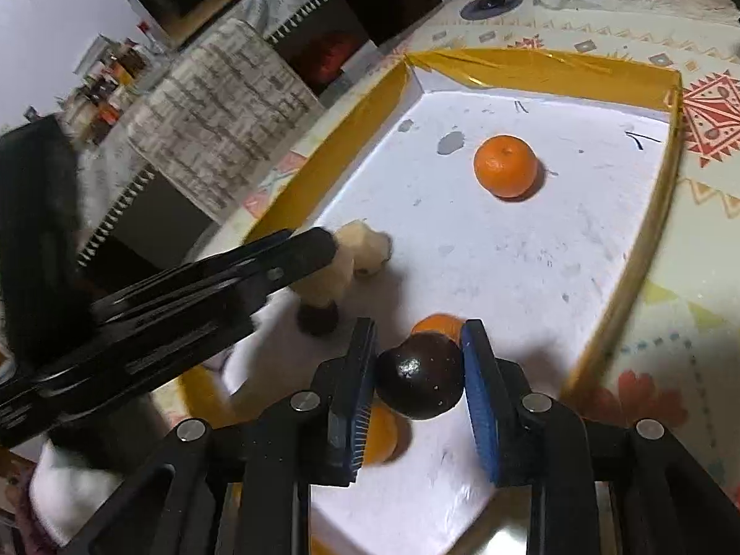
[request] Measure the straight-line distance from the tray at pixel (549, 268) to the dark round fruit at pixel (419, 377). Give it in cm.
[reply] approx. 11.1 centimeters
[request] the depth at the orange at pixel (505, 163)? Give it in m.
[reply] approx. 0.204 meters
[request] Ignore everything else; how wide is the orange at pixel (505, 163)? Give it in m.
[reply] approx. 0.037 meters
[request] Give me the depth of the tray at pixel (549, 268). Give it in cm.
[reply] approx. 18.7 centimeters
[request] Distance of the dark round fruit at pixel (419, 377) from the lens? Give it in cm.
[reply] approx. 10.2 centimeters
